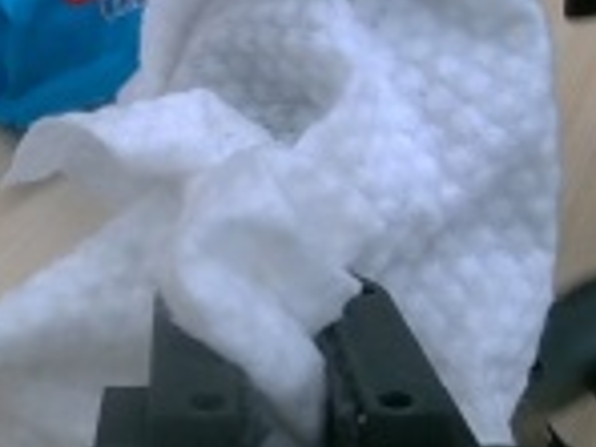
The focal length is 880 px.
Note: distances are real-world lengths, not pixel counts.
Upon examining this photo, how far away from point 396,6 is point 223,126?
2.3 centimetres

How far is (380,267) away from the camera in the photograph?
95 millimetres

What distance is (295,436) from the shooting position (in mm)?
87

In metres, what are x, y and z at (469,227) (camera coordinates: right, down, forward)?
(0.018, 0.001, 0.099)

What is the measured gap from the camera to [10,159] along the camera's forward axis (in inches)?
10.19

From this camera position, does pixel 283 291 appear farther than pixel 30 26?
No

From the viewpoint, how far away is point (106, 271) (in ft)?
0.317

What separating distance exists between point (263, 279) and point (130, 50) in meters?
0.188

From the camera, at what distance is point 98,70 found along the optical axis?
25.4 centimetres

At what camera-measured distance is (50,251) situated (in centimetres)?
24.6

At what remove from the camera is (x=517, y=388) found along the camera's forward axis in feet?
0.324

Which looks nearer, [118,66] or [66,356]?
[66,356]

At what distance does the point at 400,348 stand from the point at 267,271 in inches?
0.60

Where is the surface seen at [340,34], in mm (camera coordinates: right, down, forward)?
(4, -20, 97)

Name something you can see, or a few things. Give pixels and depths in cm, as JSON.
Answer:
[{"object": "crumpled wipe", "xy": [336, 146], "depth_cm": 9.2}]

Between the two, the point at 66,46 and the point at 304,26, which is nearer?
the point at 304,26

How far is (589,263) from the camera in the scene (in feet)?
1.080
